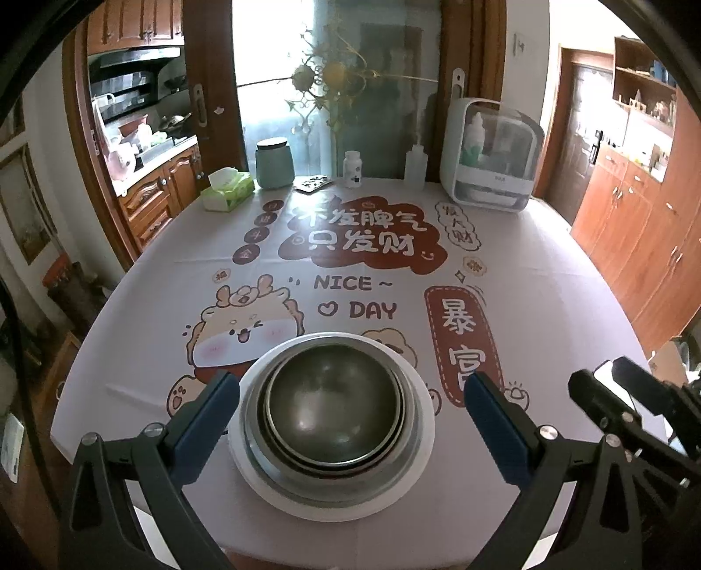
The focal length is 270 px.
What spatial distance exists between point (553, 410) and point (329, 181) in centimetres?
75.7

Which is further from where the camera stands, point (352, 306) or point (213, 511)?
point (352, 306)

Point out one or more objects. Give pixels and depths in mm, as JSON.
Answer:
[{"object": "tissue pack", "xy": [228, 191], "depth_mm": 603}, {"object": "green canister", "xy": [275, 162], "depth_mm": 658}, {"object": "white storage box", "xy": [493, 156], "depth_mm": 555}, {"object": "pill bottle", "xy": [353, 169], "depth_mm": 663}, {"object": "white plate", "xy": [421, 456], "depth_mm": 233}, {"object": "squeeze bottle", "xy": [415, 165], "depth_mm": 666}]

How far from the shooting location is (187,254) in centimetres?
50.1

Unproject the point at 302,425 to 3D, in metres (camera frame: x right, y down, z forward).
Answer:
(-0.038, 0.105, 0.202)

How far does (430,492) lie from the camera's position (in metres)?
0.22

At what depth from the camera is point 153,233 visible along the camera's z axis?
1.29 metres

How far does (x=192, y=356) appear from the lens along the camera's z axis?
13.14 inches

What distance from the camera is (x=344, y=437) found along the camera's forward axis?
0.643 feet

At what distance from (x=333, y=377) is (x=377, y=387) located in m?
0.04

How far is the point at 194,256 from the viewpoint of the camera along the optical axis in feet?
1.64

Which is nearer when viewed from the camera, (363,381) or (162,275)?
(363,381)

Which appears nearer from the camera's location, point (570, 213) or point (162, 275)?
point (162, 275)

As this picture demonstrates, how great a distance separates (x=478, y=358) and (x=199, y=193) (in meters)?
2.13

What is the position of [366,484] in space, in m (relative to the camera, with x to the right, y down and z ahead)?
(0.015, 0.165, 0.197)

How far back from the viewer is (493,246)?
523 mm

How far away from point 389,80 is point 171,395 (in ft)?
2.86

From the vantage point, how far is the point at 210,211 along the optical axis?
639mm
